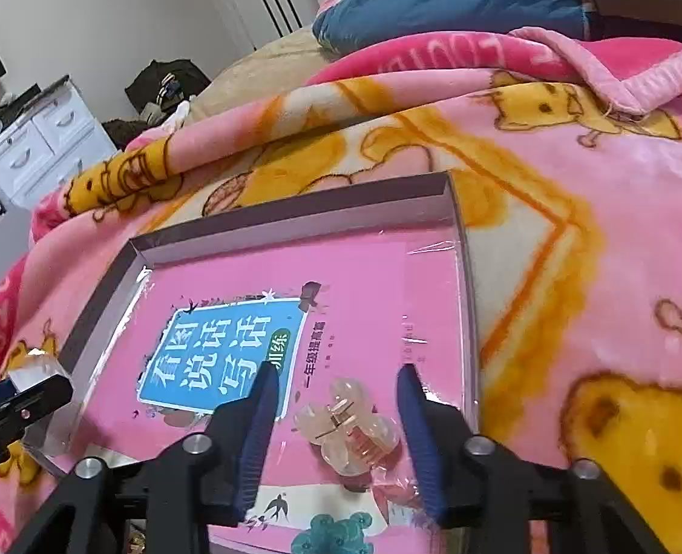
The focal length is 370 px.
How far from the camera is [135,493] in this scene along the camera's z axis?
6.3 centimetres

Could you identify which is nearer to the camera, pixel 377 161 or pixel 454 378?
pixel 454 378

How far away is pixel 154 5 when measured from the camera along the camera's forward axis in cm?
183.2

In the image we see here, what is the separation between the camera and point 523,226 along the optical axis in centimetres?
22.4

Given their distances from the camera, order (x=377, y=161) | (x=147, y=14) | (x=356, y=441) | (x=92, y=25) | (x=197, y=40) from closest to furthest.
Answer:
(x=356, y=441) → (x=377, y=161) → (x=92, y=25) → (x=147, y=14) → (x=197, y=40)

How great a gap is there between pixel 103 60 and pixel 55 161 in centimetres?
96.6

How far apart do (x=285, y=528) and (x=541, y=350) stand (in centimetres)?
15.4

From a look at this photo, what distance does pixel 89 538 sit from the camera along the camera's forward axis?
4.3 cm

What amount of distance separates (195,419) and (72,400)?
140 mm

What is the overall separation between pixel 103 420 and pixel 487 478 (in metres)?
0.274

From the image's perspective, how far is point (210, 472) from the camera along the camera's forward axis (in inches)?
2.74

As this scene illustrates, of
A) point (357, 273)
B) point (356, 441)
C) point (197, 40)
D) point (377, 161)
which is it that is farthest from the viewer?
point (197, 40)

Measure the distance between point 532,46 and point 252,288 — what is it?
0.387m

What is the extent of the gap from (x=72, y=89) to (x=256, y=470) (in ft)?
5.637

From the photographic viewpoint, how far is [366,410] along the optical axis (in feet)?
0.493

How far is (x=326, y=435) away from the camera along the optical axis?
0.494 feet

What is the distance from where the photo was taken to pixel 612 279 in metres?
0.172

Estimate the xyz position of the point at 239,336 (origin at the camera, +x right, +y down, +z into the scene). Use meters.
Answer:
(-0.066, 0.039, 0.235)

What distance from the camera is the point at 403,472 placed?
0.492ft

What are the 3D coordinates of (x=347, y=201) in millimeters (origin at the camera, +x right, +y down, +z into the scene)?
(5, -53, 261)

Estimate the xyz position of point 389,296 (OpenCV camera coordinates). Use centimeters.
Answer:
(2.9, 1.2, 22.4)

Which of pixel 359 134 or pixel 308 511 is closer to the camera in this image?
pixel 308 511

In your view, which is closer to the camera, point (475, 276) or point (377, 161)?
point (475, 276)
